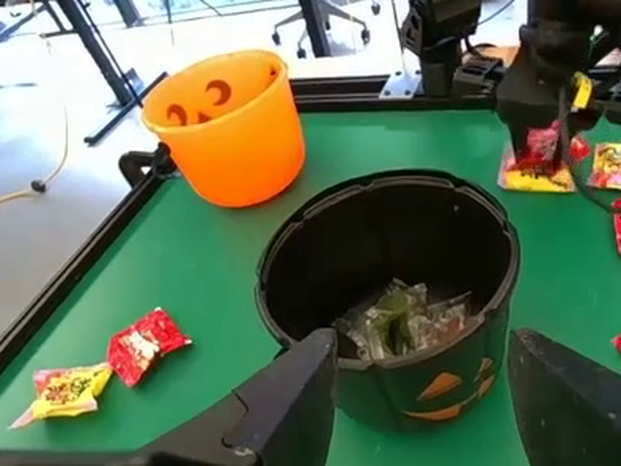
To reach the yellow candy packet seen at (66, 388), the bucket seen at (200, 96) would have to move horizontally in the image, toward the left.
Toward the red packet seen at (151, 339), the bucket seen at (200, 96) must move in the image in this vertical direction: down.
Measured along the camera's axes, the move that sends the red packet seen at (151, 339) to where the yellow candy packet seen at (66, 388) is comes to 7 cm left, 4 cm down and 3 cm back.
